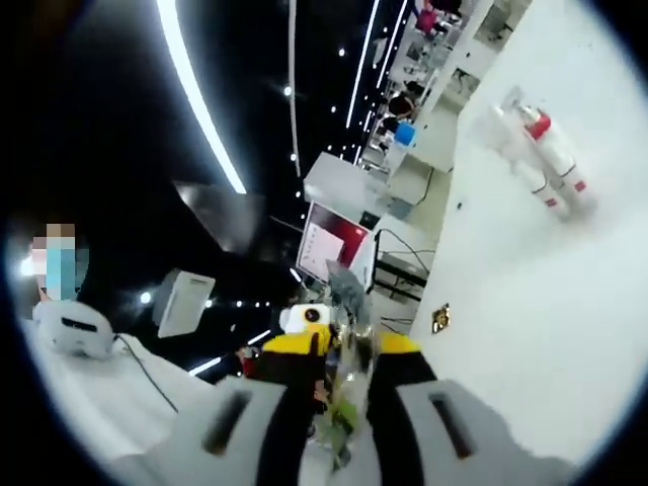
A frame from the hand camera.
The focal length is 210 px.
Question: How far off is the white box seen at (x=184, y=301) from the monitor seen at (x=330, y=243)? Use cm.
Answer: ~236.8 centimeters.

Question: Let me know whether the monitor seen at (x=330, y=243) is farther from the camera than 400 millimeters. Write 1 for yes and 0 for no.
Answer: 1

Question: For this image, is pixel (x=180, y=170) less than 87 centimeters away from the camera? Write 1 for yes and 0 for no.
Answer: 0

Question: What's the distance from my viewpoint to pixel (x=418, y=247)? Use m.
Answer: ~2.160 meters.

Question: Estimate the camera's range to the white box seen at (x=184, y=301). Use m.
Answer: ~2.034 meters.

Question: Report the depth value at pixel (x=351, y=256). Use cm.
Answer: ~78.9 centimeters.

